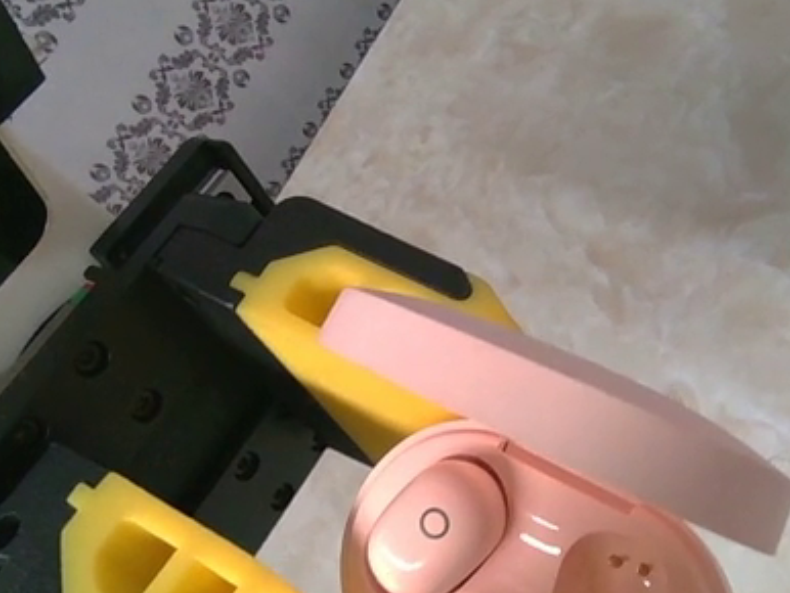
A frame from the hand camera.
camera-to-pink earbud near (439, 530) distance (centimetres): 10.8
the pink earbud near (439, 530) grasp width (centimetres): 1.5
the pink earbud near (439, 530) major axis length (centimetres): 2.2
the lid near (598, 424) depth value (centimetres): 7.7
